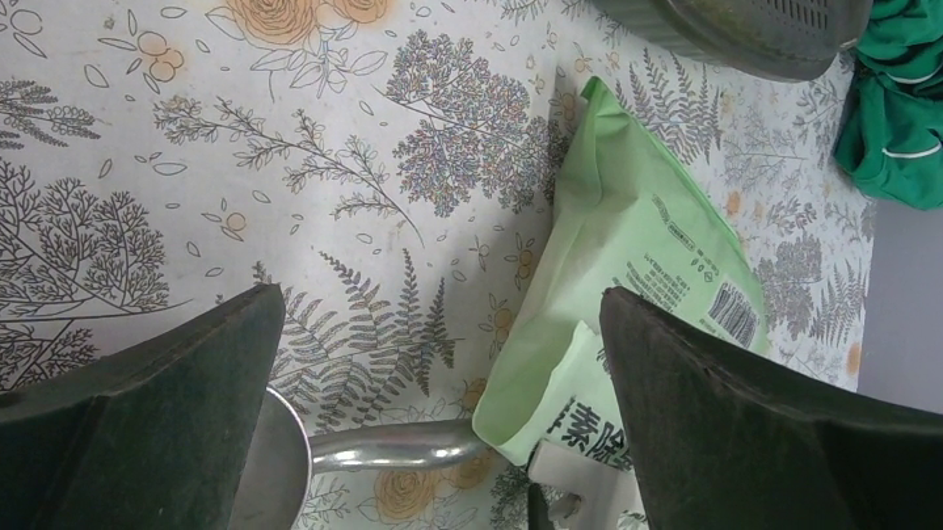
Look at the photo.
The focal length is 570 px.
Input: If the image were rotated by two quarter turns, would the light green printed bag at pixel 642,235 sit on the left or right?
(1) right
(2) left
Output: 2
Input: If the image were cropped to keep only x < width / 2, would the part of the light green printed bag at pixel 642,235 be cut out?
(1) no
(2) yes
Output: 2
